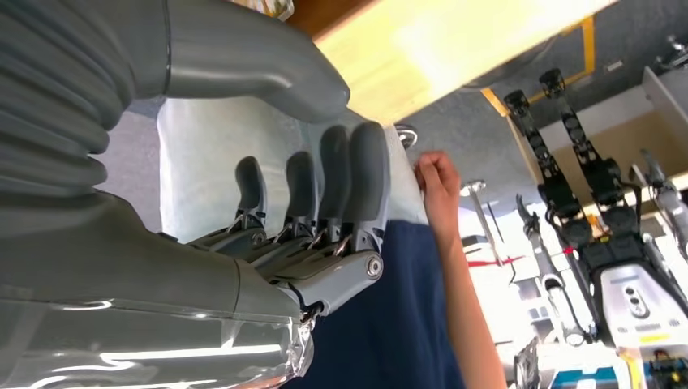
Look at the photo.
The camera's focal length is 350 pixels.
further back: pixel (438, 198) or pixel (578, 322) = pixel (578, 322)
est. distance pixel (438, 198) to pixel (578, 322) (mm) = 1438
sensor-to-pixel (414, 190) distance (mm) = 518
